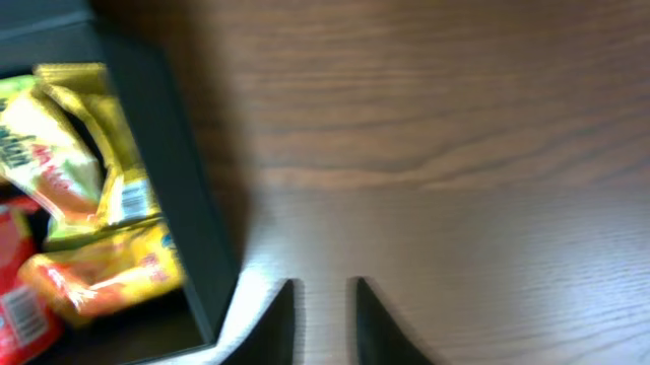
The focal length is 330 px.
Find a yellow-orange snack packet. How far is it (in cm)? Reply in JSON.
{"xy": [95, 279], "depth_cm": 21.7}
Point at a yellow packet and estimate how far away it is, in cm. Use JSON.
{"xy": [73, 82], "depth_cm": 19.4}
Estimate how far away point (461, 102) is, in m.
0.25
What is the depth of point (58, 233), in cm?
21.7
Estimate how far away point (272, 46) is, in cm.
22.8
